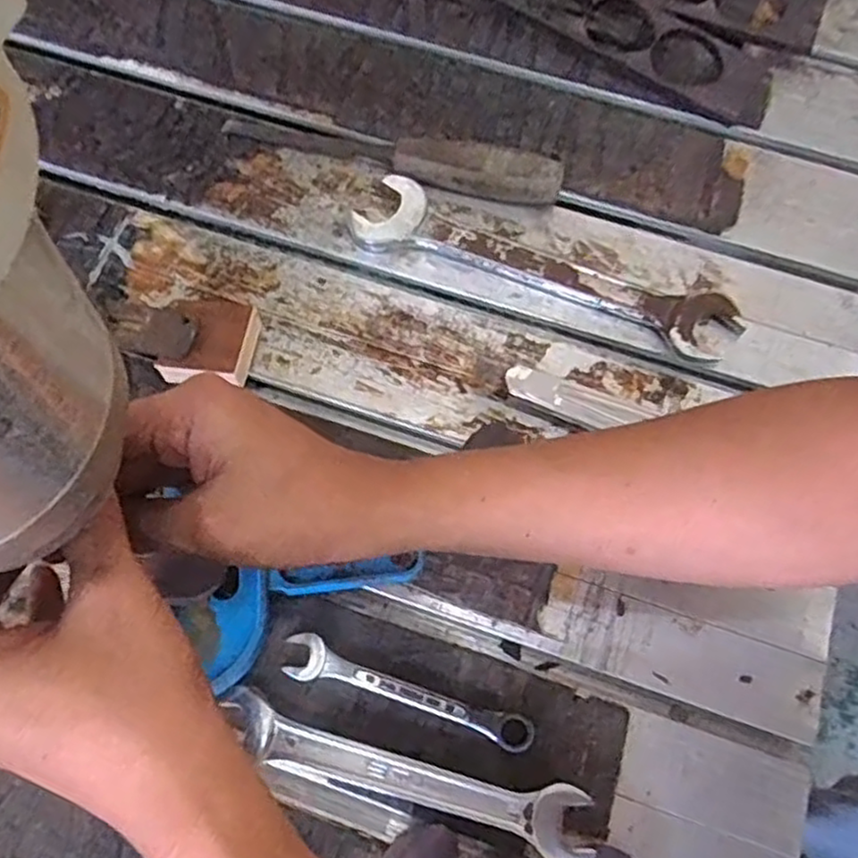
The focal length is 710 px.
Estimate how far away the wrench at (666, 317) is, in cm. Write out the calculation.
Edge pixels: (353, 211), (734, 343)
True size across the line of sight: about 25.8 cm
Size in the image = sqrt((734 - 353)^2 + (343 - 211)^2) = 403 px
Distance from the camera = focal length * true size / size in the image = 710 * 25.8 / 403 = 45.5 cm
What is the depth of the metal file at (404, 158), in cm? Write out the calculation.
Edge pixels: (223, 124), (560, 187)
True size across the line of sight: about 22.8 cm
Size in the image = sqrt((560 - 223)^2 + (187 - 124)^2) = 343 px
Distance from the camera = focal length * true size / size in the image = 710 * 22.8 / 343 = 47.2 cm
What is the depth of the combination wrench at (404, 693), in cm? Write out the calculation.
Edge pixels: (286, 644), (532, 744)
True size across the line of sight: about 13.6 cm
Size in the image = sqrt((532 - 286)^2 + (744 - 644)^2) = 266 px
Distance from the camera = focal length * true size / size in the image = 710 * 13.6 / 266 = 36.3 cm
